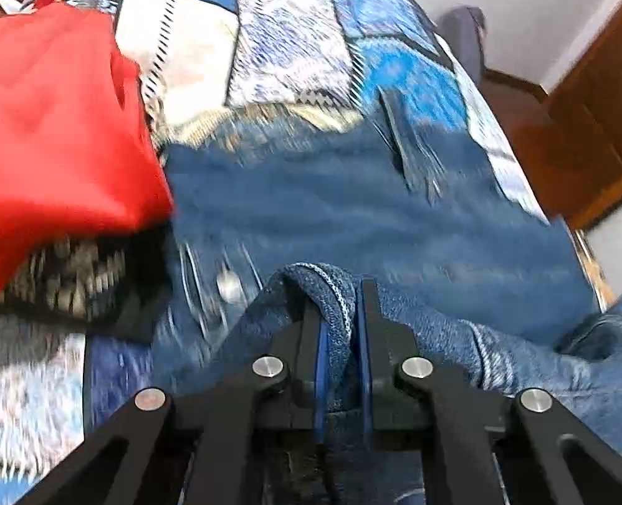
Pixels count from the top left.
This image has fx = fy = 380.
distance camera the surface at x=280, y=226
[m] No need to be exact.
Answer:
Estimated at 0.29 m.
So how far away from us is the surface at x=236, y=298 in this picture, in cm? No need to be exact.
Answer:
The depth is 25 cm.
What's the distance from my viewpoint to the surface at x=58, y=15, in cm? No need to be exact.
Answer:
About 20 cm.
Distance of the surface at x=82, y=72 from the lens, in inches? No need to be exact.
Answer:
The depth is 7 in.
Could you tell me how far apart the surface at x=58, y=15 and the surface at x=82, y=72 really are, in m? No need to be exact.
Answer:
It's about 0.10 m.
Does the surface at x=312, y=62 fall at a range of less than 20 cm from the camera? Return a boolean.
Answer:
false
